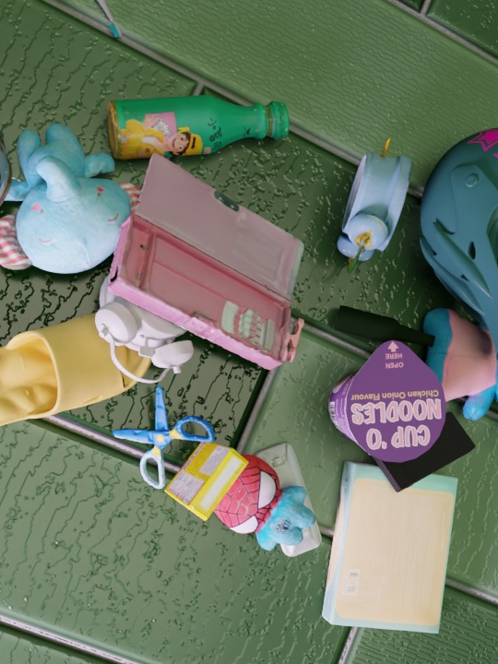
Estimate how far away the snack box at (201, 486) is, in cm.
93.1
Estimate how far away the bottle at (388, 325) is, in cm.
104.5
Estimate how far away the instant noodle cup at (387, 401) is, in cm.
100.7
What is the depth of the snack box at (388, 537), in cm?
104.3
